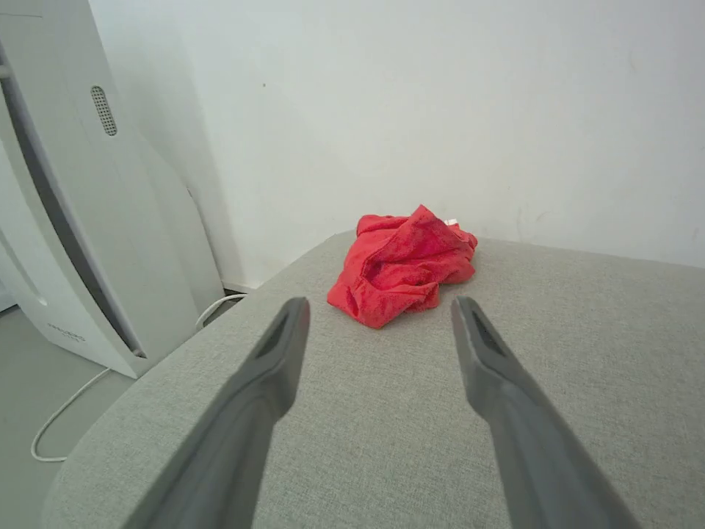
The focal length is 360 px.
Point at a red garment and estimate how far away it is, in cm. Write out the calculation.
Location: (410, 254)
Edges: (371, 326), (434, 215)
Apparent size = √((434 - 371)² + (326 - 215)²) = 128 px
True size ≈ 12.4 cm
Depth = focal length × true size / apparent size = 360 × 12.4 / 128 = 34.9 cm
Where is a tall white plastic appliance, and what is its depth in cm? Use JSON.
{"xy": [77, 208], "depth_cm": 65.1}
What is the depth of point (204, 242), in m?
1.015
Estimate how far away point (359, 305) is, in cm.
32.3
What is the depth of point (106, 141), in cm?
67.1
